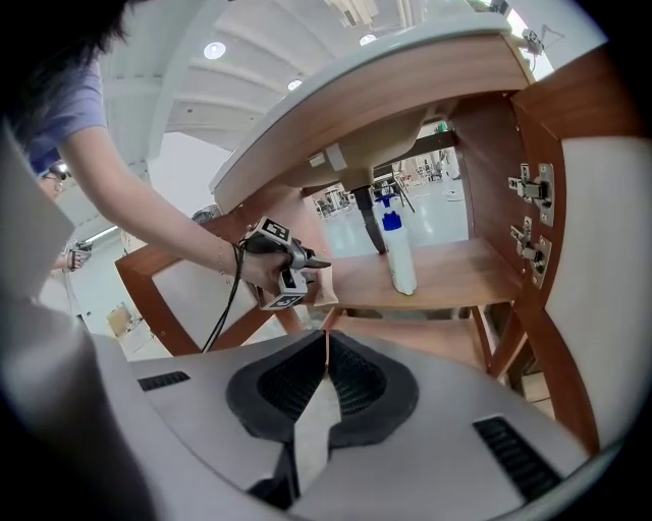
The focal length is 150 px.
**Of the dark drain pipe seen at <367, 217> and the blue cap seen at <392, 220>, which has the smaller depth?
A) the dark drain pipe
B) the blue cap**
B

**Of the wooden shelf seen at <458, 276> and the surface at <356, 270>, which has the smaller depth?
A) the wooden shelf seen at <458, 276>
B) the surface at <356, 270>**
A

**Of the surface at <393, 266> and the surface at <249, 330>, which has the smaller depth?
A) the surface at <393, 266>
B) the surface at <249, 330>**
A

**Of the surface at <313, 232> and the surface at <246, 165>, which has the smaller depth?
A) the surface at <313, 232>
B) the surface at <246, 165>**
B

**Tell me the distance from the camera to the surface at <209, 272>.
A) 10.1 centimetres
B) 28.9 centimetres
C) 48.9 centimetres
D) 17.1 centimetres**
B

